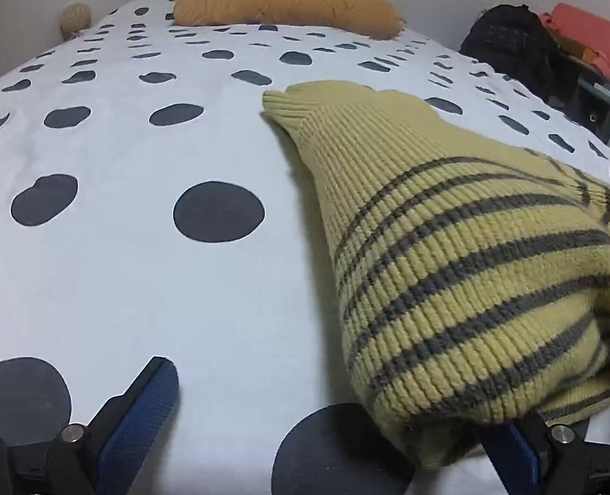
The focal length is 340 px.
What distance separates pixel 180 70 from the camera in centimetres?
43.8

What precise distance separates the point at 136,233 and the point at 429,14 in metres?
2.167

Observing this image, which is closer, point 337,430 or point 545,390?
point 545,390

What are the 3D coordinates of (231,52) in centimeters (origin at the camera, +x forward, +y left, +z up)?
(56.6, 14.1, 37.2)

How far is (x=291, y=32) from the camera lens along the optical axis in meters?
0.867

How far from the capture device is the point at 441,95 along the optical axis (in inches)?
20.27

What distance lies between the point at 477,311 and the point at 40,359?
0.565 feet

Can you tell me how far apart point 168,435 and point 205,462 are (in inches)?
0.68

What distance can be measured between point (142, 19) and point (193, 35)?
562 millimetres

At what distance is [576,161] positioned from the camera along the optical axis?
0.425 meters

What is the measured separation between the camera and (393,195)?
0.125 metres

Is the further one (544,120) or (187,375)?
(544,120)

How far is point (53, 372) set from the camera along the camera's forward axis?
11.2cm

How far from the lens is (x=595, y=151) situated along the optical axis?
0.510 m

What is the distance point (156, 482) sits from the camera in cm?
9.2

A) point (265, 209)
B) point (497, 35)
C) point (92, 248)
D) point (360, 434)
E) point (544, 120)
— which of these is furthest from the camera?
point (497, 35)

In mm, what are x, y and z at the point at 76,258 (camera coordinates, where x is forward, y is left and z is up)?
(159, 127, -5)
